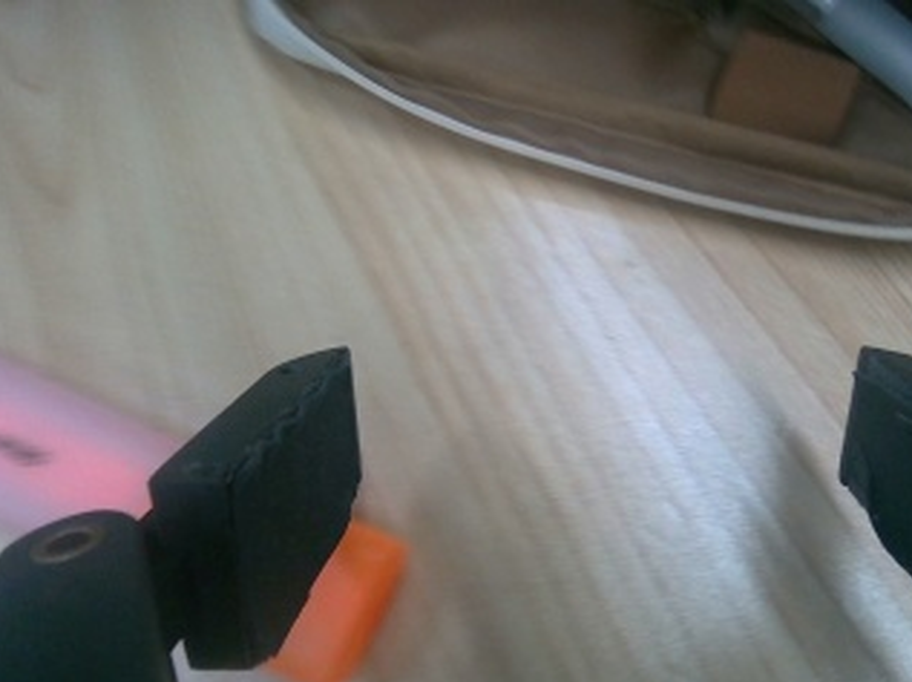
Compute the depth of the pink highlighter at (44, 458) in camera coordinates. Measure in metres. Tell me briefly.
Looking through the camera, the pink highlighter at (44, 458) is about 0.098 m away.

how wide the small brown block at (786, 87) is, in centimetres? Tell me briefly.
The physical width of the small brown block at (786, 87) comes out to 2.6 cm.

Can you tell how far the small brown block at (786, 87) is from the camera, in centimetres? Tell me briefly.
The distance from the camera to the small brown block at (786, 87) is 13.1 cm.

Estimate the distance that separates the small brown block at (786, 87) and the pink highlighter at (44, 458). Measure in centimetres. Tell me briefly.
Straight-line distance, the small brown block at (786, 87) to the pink highlighter at (44, 458): 15.2 cm.

